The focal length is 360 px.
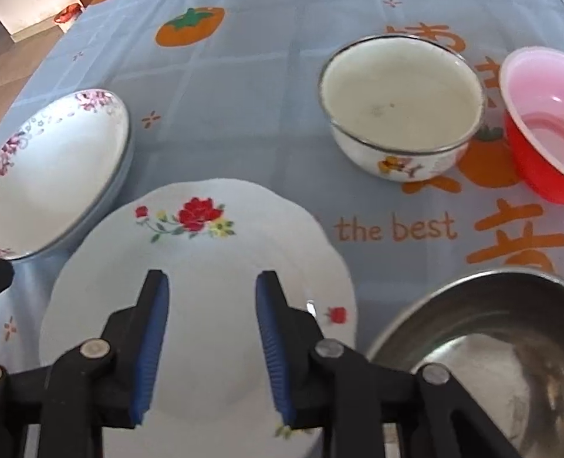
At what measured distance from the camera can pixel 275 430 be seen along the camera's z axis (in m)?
0.148

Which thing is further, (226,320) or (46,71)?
(46,71)

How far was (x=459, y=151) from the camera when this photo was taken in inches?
7.06

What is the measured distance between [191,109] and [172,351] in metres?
0.199

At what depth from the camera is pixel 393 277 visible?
0.193m

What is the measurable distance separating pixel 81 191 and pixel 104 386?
23.9 centimetres

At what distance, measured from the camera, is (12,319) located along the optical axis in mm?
220

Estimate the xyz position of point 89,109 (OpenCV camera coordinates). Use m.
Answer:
(-0.175, -0.109, 0.285)

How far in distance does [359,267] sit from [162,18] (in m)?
0.403

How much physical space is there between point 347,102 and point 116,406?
0.744 feet

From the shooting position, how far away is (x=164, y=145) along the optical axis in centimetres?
27.4

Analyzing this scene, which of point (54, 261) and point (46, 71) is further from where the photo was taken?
point (46, 71)

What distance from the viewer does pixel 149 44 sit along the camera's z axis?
14.27 inches

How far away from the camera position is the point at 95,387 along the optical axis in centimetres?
6.6

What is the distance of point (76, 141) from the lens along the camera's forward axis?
0.288 meters

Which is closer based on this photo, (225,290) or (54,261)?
(225,290)

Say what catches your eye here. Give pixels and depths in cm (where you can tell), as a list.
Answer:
- red-flower plate (198, 306): 20.3 cm
- pink-rimmed plate (54, 175): 27.6 cm
- steel bowl (506, 383)
- white bowl (401, 104): 24.8 cm

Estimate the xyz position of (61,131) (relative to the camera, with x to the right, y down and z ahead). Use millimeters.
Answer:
(-211, -93, 292)
